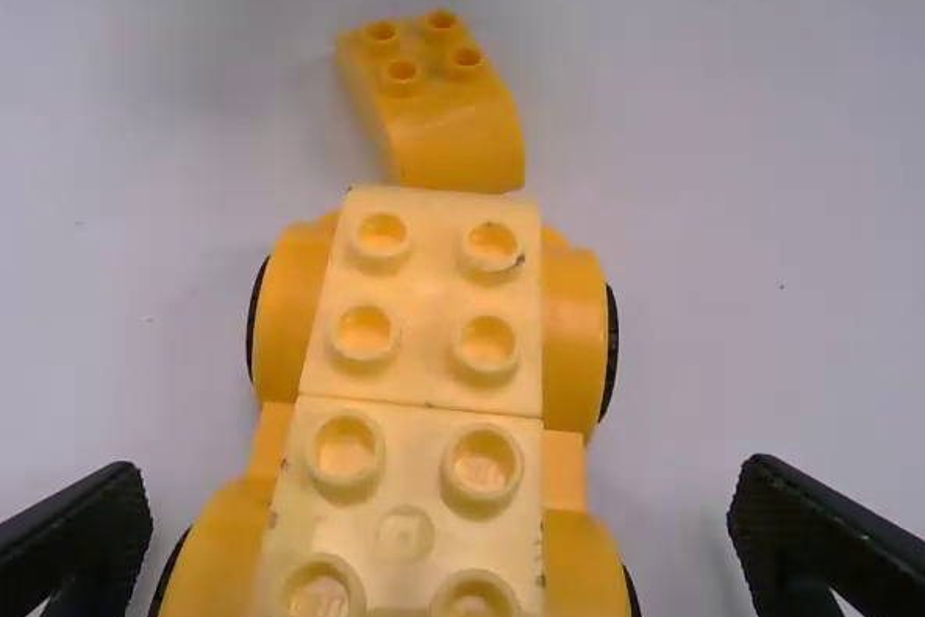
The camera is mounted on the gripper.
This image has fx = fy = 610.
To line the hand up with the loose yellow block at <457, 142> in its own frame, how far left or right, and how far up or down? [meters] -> right by 0.004 m; up by 0.038 m
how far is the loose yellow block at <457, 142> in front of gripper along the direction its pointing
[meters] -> 0.067 m
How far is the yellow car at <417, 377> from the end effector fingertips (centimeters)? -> 2.6 cm
